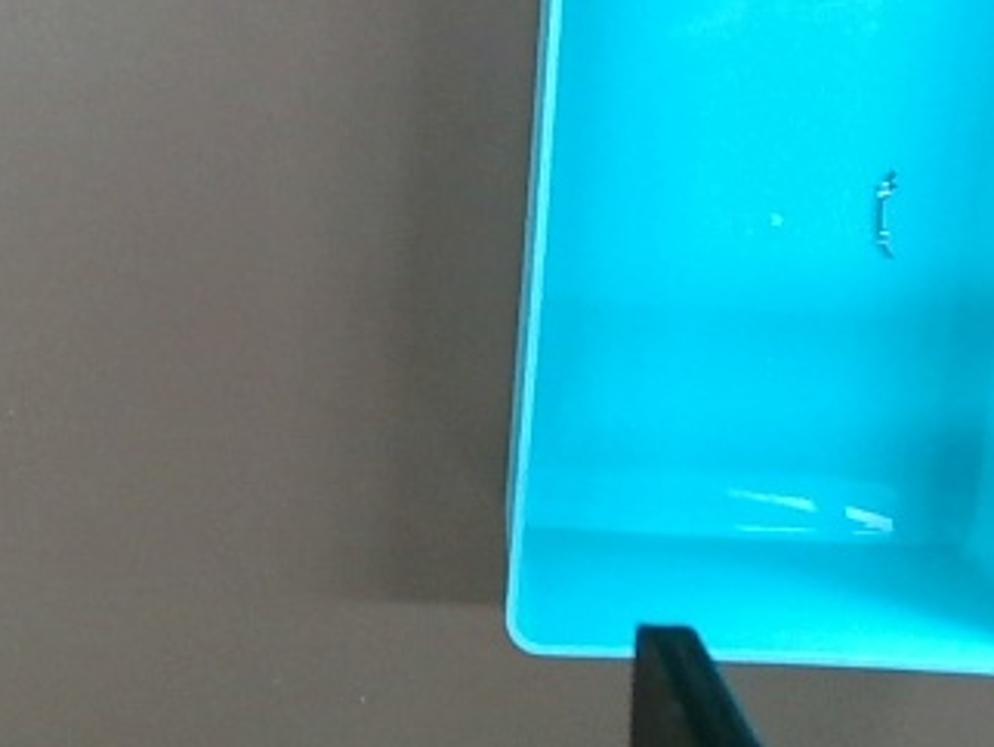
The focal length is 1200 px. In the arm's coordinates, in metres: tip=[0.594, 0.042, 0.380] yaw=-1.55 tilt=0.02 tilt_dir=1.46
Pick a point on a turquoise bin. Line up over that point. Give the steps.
Turquoise bin: pixel (538, 276)
Going straight down, the gripper lands at: (359, 251)
Error right in the image ~ 0.069 m
Error up in the image ~ 0.005 m, ignoring height (the point only appears below the landing spot because of the viewpoint)
Image right, in the arm's axes = (cos(yaw), sin(yaw)) = (cos(-1.55), sin(-1.55)) = (0.021, -1.000)
Image up, in the arm's axes = (-sin(yaw), cos(yaw)) = (1.000, 0.021)
Move = error right * image right + error up * image up = 0.069 * (0.021, -1.000) + 0.005 * (1.000, 0.021) = (0.006, -0.069) m
Target = tip + move = (0.594, 0.042) + (0.006, -0.069) = (0.600, -0.027) m
Length of the move = sqrt(0.006**2 + (-0.069)**2) = 0.069 m
Lined up already (within 0.02 m)? 0.069 >= 0.02, so no
